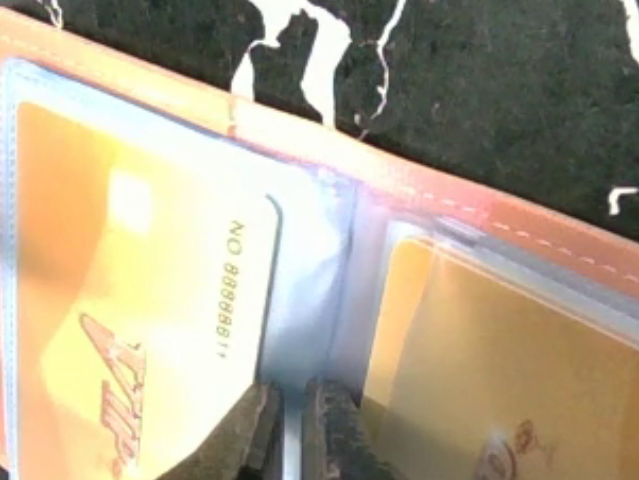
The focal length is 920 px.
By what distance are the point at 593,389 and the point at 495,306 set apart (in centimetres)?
1.7

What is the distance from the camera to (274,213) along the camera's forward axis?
5.37 inches

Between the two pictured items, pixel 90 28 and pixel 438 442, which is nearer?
pixel 438 442

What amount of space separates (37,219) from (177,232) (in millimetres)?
34

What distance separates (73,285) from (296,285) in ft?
0.156

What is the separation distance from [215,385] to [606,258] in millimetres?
68

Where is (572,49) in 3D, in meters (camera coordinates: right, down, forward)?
(0.031, -0.023, 0.114)

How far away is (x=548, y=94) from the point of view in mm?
117

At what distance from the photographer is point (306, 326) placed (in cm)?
14.3

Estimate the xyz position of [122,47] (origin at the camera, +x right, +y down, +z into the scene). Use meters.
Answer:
(-0.032, -0.031, 0.154)

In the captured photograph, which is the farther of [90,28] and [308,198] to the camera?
[90,28]

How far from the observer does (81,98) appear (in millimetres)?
154

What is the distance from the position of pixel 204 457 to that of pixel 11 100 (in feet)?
0.280

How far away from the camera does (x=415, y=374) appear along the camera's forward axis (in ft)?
0.440

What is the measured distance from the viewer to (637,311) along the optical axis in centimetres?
11.3

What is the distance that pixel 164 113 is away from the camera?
5.85 inches

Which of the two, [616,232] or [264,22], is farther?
[264,22]

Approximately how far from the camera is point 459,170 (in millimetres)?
127

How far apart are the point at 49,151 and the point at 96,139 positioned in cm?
1.2

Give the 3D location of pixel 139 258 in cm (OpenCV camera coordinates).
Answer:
(-3.0, 0.3, 15.3)

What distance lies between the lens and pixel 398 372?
0.136m
